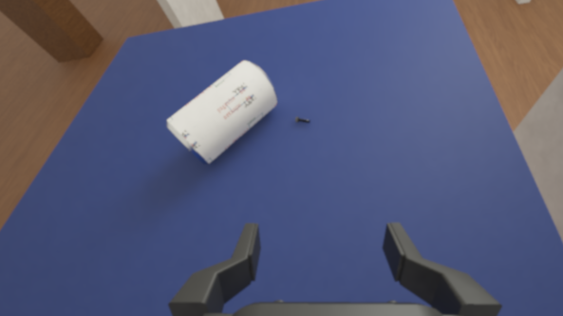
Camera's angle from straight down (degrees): 37
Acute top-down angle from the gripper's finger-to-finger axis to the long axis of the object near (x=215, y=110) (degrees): 45
